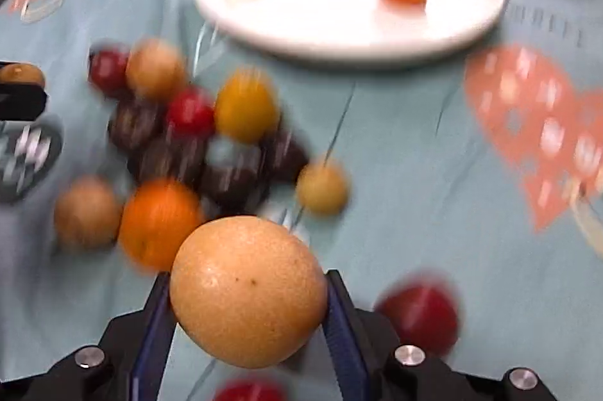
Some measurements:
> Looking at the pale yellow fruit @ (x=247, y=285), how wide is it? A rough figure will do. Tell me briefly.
Maybe 43 millimeters.
